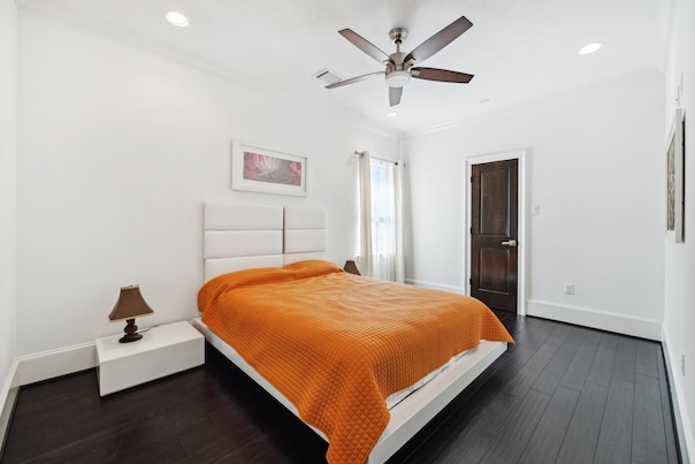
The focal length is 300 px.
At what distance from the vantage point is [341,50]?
266 centimetres

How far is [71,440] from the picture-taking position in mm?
1574

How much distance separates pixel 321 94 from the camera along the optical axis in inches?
145

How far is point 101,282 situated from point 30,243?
0.52 meters

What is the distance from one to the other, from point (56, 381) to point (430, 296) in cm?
286

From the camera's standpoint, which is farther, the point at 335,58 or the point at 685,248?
the point at 335,58

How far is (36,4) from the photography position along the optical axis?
2.05 metres

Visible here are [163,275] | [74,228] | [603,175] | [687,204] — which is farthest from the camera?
[603,175]

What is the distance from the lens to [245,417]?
180 cm

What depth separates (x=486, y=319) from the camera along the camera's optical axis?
7.78 ft

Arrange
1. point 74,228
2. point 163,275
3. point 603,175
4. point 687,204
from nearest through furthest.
point 687,204 < point 74,228 < point 163,275 < point 603,175

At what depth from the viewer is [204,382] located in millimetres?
2184

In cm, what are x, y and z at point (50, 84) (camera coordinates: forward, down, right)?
(214, -109, -220)

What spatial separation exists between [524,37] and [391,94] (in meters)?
1.16

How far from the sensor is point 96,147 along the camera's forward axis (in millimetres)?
2321

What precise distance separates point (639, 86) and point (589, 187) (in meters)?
1.06

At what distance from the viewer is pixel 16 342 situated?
6.71 feet

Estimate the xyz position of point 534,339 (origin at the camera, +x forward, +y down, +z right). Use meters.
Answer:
(3.06, 1.08, 1.89)

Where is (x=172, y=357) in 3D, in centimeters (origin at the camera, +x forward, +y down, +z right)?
(225, 95, -134)

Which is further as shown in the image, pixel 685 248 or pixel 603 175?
pixel 603 175

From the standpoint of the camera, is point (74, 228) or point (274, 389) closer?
point (274, 389)

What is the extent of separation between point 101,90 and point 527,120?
180 inches

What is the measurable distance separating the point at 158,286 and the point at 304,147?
2228 millimetres
